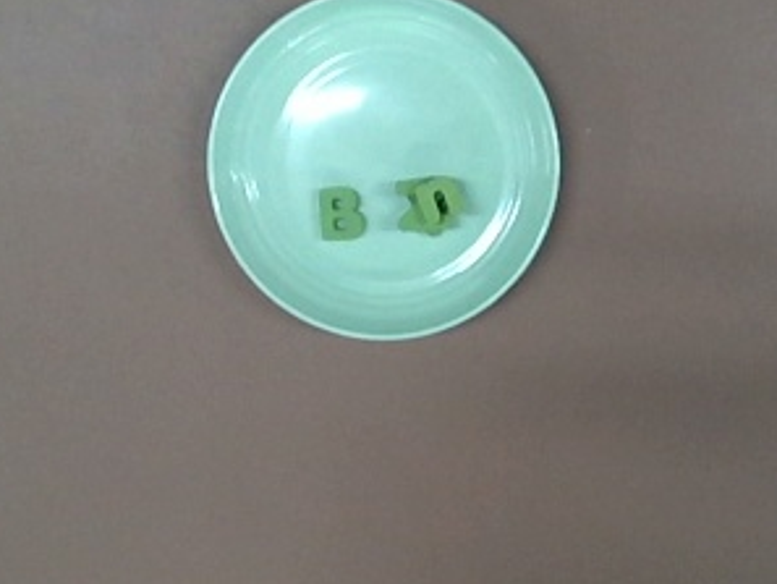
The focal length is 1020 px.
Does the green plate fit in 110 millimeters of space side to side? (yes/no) no
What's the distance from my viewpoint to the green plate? Roughly 594 millimeters.
